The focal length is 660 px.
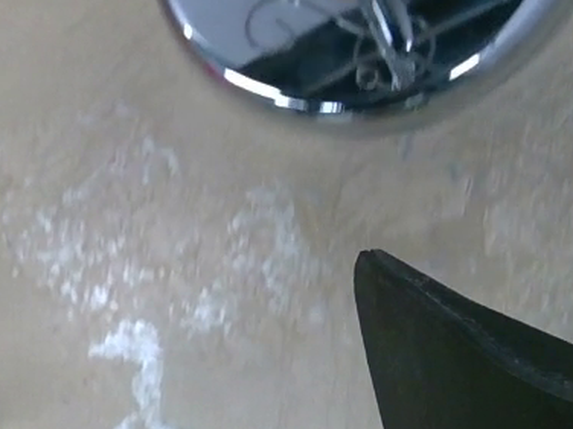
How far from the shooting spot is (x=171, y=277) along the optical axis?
0.260m

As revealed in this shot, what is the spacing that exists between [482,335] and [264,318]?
15.8 centimetres

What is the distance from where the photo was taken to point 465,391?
0.100 metres

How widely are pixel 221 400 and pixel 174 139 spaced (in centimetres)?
10.4

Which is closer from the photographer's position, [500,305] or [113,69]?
[500,305]

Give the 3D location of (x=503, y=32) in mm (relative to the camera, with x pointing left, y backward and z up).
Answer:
(-66, -216, 57)

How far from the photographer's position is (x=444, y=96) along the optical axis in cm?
22.6

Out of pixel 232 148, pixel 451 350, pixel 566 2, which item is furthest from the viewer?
pixel 232 148

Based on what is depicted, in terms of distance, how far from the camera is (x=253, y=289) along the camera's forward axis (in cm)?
25.3

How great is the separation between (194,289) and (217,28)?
10.0 centimetres

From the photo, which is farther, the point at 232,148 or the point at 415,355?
the point at 232,148

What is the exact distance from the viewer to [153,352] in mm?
264

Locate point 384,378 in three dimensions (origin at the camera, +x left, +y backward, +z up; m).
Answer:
(-0.018, -0.135, -0.032)

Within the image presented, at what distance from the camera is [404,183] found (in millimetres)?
237

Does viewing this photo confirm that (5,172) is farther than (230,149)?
Yes

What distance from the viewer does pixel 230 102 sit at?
0.817ft

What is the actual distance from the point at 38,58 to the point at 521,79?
18.5 cm

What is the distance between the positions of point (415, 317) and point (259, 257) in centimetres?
13.6

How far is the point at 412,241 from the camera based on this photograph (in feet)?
0.782

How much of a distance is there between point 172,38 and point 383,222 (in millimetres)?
105

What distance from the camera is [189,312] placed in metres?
0.259

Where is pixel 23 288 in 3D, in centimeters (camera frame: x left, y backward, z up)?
(11.5, -27.6, -3.3)

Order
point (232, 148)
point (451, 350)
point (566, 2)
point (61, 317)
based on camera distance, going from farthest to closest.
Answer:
1. point (61, 317)
2. point (232, 148)
3. point (566, 2)
4. point (451, 350)
